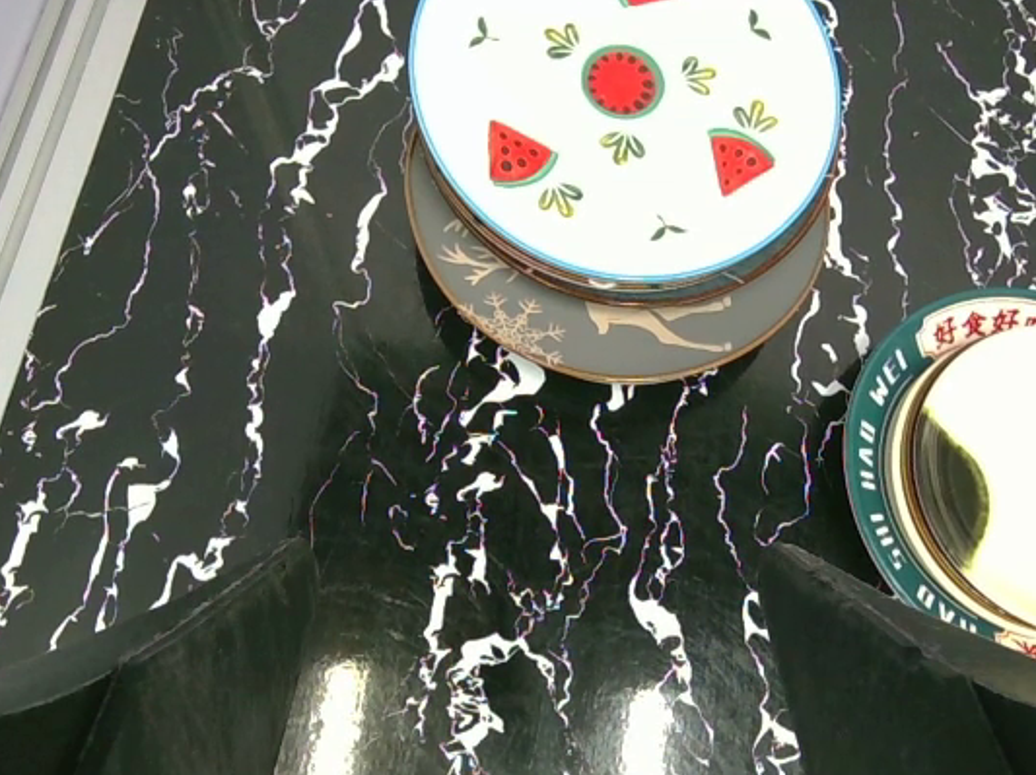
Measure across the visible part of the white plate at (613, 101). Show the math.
True size ≈ 19.5 cm
Edge pixels: (424, 138), (836, 138)
Size in pixels = 836 - 424 = 412 px
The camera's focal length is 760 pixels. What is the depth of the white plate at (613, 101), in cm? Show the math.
Distance from the camera = focal length × true size / size in pixels = 760 × 19.5 / 412 = 36.0 cm
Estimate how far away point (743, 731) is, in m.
0.343
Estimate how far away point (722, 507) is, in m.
0.370
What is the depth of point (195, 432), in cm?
35.8
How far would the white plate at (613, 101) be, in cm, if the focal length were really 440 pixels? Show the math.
Distance from the camera = focal length × true size / size in pixels = 440 × 19.5 / 412 = 20.8 cm
